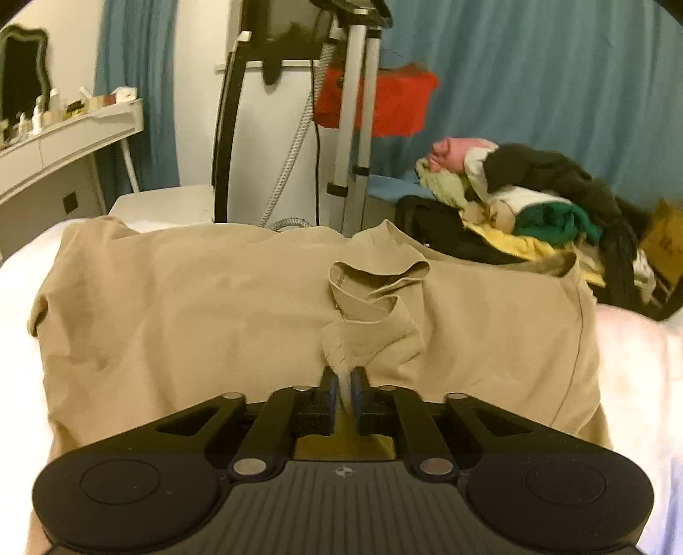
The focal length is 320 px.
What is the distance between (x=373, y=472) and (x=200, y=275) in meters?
0.184

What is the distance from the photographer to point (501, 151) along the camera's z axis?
72.3 cm

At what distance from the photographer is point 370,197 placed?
3.107 feet

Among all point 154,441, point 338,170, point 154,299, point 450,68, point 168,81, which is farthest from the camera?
point 168,81

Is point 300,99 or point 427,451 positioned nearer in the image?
point 427,451

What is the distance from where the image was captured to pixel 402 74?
0.667 m

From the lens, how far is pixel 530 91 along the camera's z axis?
0.845m

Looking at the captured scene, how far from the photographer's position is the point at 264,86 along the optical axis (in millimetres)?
1074

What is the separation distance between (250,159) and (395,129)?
77.7cm

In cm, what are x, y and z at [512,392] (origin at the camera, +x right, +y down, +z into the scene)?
(9.7, 5.4, 16.1)

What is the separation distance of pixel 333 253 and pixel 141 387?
16.0 cm

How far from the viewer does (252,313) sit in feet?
0.606

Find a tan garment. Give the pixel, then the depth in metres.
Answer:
[205, 308], 0.185 metres

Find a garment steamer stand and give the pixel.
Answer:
(354,119)

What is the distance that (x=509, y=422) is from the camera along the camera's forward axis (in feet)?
0.245

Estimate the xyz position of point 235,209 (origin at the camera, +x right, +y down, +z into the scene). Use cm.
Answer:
(-52.9, -43.1, 143.6)

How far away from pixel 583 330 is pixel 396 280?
15.2 centimetres

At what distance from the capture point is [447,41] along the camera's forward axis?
0.804 meters

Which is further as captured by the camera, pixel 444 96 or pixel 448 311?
pixel 444 96

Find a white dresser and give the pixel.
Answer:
(64, 145)
